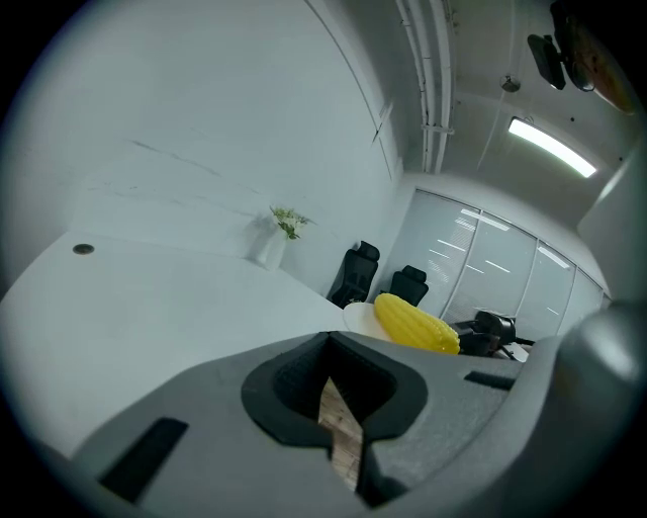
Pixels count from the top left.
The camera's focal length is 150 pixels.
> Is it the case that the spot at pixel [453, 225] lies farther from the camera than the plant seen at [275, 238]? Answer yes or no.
Yes
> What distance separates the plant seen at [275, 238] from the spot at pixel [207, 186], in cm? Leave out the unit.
37.3
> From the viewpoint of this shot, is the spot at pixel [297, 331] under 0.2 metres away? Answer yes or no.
No
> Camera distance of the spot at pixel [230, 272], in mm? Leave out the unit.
527
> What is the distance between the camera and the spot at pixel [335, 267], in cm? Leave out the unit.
164.2
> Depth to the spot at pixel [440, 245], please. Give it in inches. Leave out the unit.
81.0
